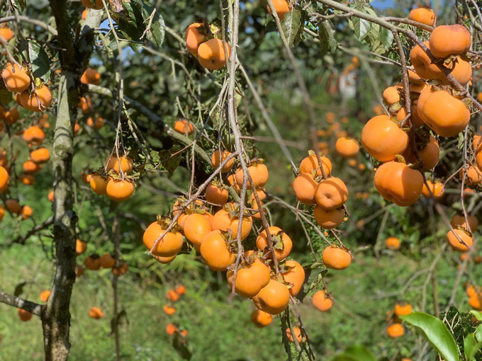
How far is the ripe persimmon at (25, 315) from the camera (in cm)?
224.4
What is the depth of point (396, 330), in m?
2.57
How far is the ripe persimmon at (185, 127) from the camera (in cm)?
170.4
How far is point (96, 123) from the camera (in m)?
2.11
